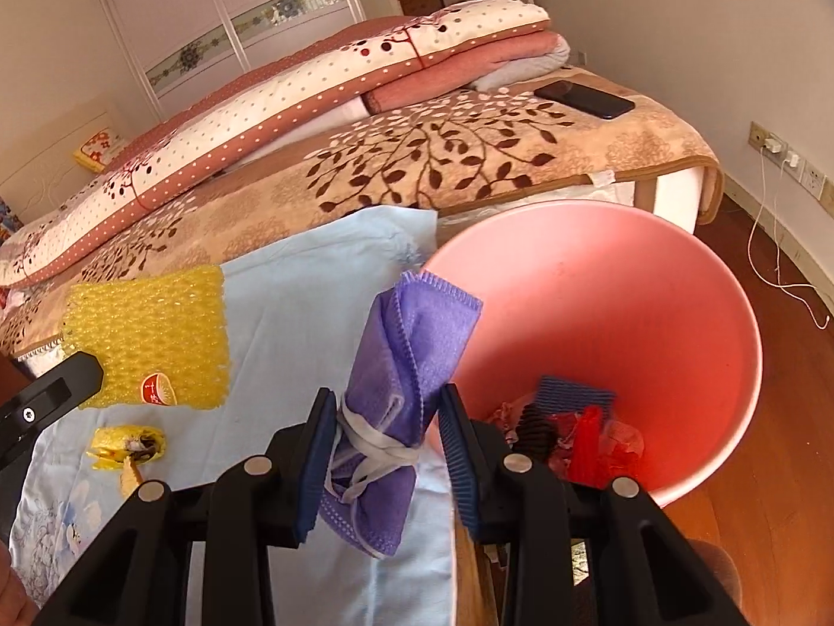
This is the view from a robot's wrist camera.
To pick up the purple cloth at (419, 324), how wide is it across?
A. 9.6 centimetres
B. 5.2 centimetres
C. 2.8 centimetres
C

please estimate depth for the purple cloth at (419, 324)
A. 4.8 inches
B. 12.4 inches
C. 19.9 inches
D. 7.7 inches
A

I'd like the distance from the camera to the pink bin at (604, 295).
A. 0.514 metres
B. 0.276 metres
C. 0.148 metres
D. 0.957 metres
B

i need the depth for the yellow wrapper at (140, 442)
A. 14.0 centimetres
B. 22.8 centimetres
B

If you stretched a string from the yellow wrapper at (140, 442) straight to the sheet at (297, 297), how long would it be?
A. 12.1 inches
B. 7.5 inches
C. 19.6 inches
B

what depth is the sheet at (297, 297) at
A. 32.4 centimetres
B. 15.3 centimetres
A

